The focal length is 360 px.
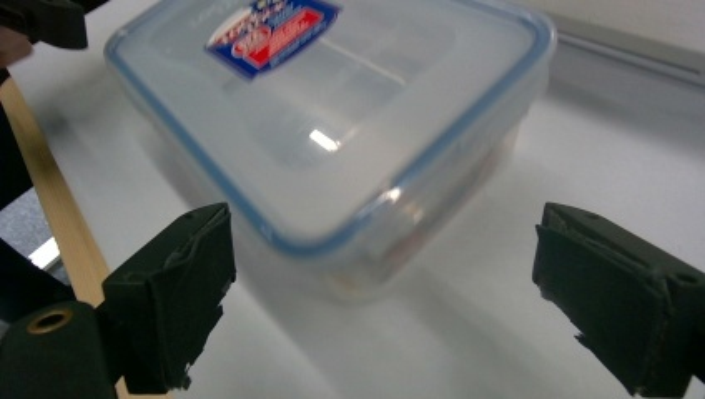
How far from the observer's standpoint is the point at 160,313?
0.06 m

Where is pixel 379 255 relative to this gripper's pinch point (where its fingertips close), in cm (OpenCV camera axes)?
(0.4, 2.0, 5.7)

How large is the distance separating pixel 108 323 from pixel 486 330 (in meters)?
0.13

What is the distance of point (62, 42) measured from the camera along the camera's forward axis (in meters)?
0.17

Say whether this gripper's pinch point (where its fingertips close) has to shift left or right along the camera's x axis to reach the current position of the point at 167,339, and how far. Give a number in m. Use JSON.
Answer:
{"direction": "left", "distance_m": 0.042}

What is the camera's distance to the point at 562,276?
0.273 ft

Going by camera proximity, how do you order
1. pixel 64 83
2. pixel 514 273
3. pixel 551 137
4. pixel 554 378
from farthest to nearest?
pixel 64 83
pixel 551 137
pixel 514 273
pixel 554 378

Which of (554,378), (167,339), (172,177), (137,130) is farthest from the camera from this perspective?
(137,130)

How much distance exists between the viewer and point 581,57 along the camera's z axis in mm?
196

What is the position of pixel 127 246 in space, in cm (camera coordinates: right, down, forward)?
(-13.0, 2.8, 20.8)

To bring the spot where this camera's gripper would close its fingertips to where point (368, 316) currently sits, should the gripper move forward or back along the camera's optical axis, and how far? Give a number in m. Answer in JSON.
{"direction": "forward", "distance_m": 0.044}

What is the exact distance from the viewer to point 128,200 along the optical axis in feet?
0.75

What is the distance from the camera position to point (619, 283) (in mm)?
68

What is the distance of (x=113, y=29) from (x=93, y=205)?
0.701 ft

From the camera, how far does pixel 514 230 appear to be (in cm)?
15.9

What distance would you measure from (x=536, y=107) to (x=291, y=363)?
17.3cm

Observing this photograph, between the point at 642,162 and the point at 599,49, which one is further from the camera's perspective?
the point at 599,49

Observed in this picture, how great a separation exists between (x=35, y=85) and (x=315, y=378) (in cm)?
36.7

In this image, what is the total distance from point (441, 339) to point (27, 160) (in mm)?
324

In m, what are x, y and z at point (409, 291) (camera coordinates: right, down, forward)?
(0.025, 0.040, 0.157)

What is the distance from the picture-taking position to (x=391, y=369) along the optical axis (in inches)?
5.64

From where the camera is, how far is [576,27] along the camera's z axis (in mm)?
193

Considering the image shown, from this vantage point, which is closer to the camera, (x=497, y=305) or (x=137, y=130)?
(x=497, y=305)

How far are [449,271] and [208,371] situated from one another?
0.12 meters

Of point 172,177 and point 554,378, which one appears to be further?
point 172,177

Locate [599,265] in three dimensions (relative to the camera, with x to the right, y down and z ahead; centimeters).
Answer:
(5.0, 1.3, 7.3)

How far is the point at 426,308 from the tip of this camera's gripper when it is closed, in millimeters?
60
